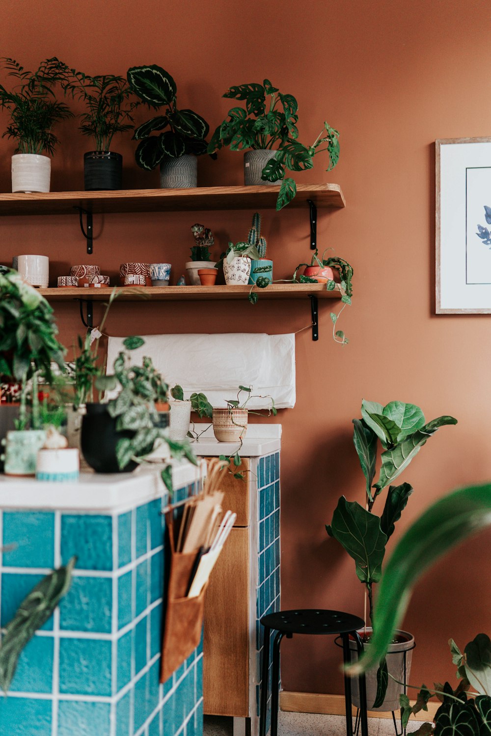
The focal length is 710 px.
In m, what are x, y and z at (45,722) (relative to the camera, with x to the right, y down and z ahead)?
(-0.31, 0.55, 1.11)

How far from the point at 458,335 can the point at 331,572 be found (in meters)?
1.04

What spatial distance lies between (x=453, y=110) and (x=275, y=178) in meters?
0.80

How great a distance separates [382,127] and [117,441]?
2049 millimetres

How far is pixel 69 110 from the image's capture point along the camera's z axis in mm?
2982

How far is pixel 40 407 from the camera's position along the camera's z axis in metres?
1.34

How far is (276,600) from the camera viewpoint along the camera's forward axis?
2.73 metres

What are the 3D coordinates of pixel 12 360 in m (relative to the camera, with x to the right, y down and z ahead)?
(-0.43, -0.01, 1.32)

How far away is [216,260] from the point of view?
290 cm

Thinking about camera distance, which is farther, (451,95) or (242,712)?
(451,95)

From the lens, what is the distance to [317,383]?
2818 mm

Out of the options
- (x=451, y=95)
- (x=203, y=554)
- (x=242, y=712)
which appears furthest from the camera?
(x=451, y=95)

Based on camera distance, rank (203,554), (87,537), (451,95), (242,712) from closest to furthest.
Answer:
1. (87,537)
2. (203,554)
3. (242,712)
4. (451,95)

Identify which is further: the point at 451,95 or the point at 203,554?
the point at 451,95

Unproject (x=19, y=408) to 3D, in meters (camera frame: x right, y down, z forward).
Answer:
(-0.41, 0.07, 1.29)

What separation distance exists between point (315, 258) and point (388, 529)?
1.04 metres

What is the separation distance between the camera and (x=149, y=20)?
2941 mm

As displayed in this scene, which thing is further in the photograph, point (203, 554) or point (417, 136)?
point (417, 136)

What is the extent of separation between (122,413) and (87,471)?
15 cm

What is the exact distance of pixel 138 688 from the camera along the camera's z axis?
118cm

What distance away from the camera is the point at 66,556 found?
110 cm

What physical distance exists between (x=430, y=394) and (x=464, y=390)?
0.13 metres

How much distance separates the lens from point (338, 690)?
273 centimetres
